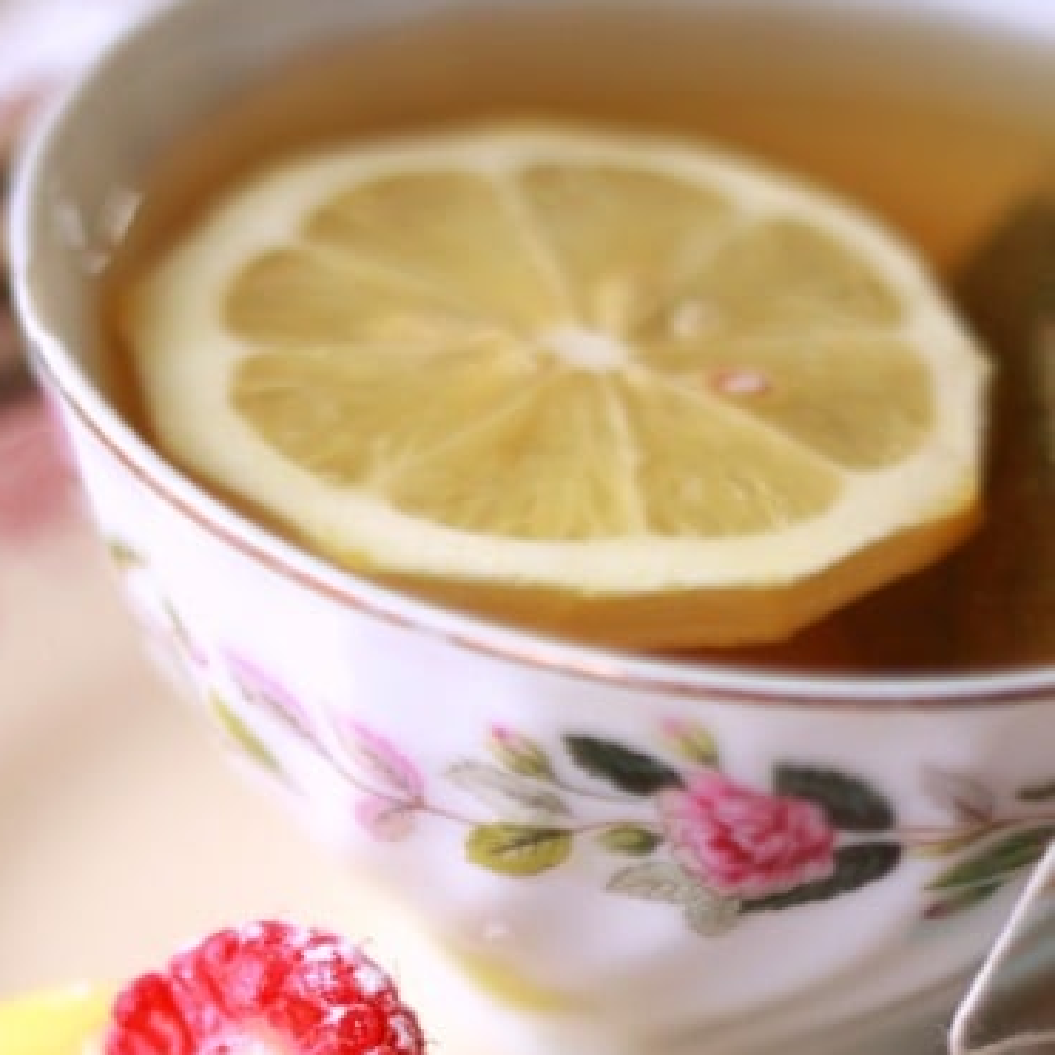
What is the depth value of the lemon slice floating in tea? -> 26.5 cm
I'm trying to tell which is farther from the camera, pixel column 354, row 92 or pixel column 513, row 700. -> pixel column 354, row 92
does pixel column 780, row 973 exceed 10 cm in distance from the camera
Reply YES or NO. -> YES
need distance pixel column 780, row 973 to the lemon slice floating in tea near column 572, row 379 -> 4.6 cm
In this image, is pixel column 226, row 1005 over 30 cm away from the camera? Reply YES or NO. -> NO
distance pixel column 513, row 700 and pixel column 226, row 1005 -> 2.6 cm
